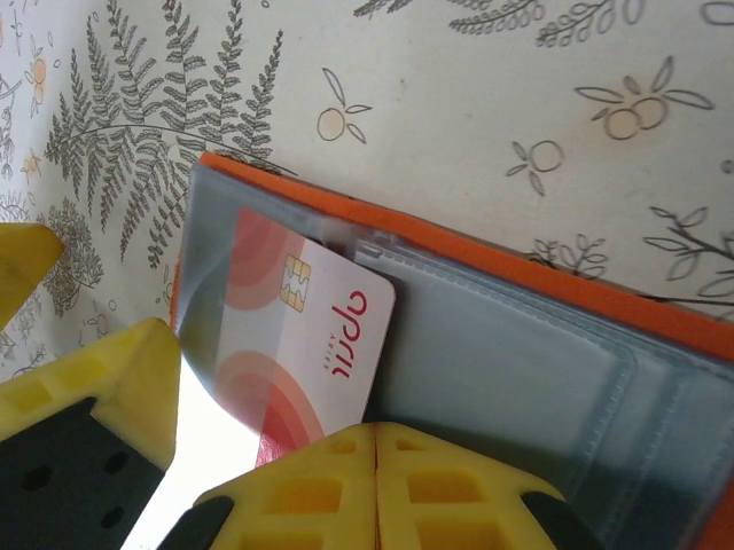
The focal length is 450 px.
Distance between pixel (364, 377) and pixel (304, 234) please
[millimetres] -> They're about 36 mm apart.
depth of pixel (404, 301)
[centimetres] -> Roughly 9.4 cm.
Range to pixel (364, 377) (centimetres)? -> I'd estimate 9.8 cm.
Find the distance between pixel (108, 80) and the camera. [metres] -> Roughly 0.169 m.
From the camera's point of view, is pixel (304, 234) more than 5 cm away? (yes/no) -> Yes.
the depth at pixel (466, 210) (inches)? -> About 3.6 in from the camera.
